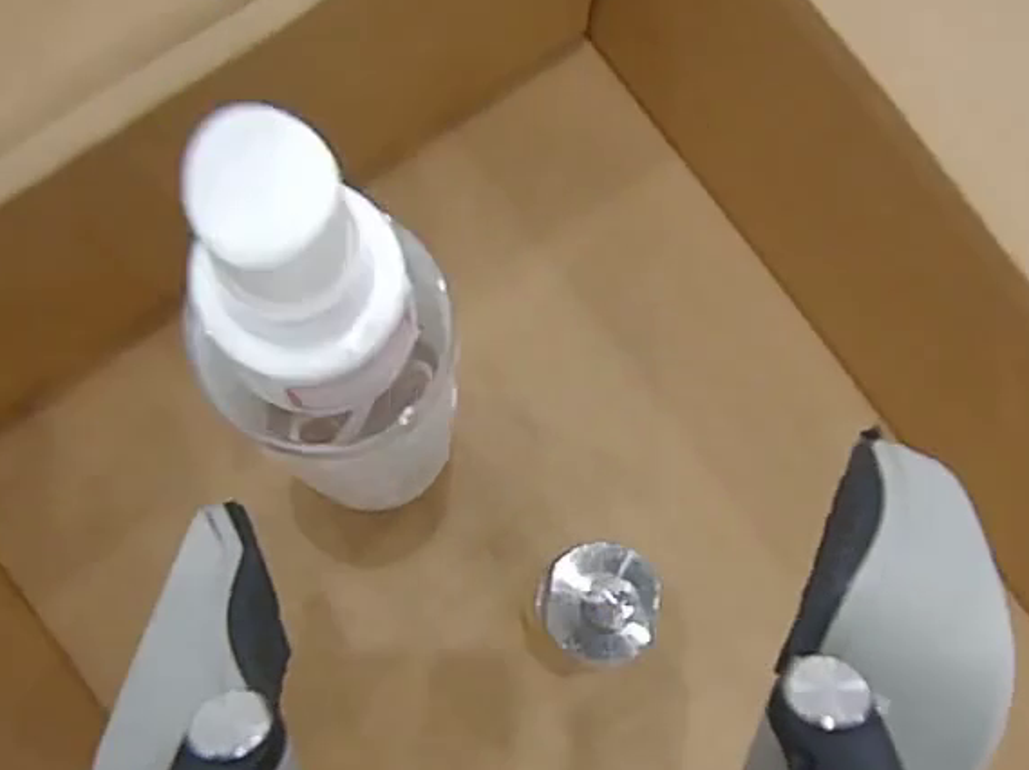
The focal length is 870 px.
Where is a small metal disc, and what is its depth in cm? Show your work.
Pixel: (595, 602)
Edges: (589, 662), (606, 543)
Apparent span = sqrt((606 - 589)^2 + (662 - 543)^2) = 120 px
True span ≈ 2.4 cm
Depth = focal length * true span / apparent span = 870 * 2.4 / 120 = 17.4 cm
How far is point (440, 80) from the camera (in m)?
0.21
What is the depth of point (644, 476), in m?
0.22
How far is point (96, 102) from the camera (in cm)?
15.6
